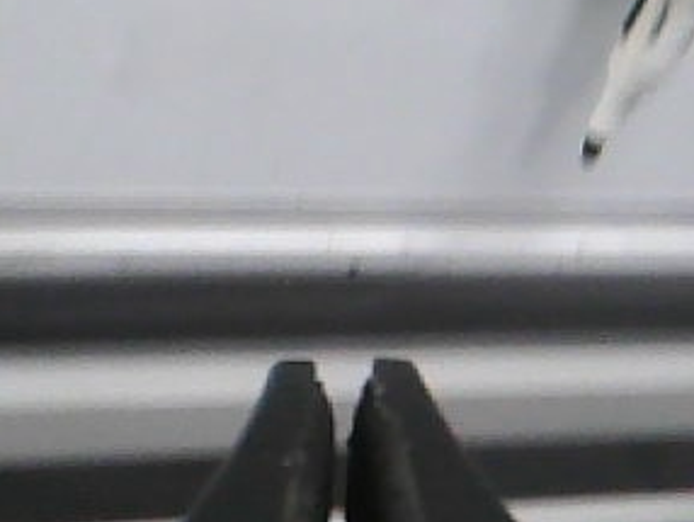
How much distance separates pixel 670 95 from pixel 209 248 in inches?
4.70

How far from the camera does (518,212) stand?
12.00 inches

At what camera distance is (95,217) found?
282mm

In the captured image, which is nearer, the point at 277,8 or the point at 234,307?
the point at 277,8

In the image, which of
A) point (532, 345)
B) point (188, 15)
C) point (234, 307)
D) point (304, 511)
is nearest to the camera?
point (304, 511)

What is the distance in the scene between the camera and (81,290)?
0.969 feet

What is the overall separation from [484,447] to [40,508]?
125 millimetres

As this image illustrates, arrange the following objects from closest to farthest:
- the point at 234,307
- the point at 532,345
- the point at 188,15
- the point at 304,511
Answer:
the point at 304,511, the point at 188,15, the point at 234,307, the point at 532,345

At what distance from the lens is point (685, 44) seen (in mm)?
257

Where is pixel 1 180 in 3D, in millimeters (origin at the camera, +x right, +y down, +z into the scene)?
(-78, -18, 270)

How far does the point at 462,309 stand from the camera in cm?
32.6

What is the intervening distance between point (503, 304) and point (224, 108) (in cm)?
10.1

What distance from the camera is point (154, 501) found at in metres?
0.349

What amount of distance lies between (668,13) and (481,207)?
7.3 centimetres

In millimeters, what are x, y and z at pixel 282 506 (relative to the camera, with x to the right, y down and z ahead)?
(-5, 17, 87)

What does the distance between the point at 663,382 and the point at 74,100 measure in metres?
0.184

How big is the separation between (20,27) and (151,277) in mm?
73

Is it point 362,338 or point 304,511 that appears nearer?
point 304,511

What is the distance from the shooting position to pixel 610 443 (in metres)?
0.365

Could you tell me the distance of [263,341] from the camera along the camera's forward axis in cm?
32.4

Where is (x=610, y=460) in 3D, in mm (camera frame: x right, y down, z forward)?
(79, 59, 371)

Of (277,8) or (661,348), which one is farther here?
(661,348)

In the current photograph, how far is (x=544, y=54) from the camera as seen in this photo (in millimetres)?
279
